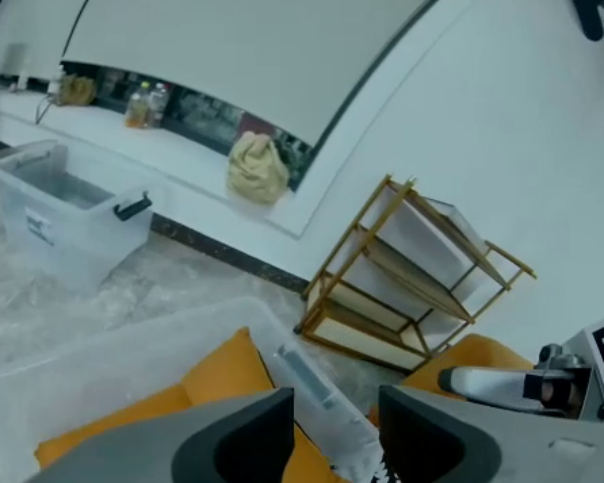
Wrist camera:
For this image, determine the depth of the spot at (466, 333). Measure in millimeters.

790mm

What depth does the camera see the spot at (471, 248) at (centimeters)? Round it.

53cm

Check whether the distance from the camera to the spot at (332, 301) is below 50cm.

No

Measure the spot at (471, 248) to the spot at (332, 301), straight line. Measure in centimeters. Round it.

69cm

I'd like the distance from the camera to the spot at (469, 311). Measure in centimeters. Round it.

83cm

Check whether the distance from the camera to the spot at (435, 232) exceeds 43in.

No

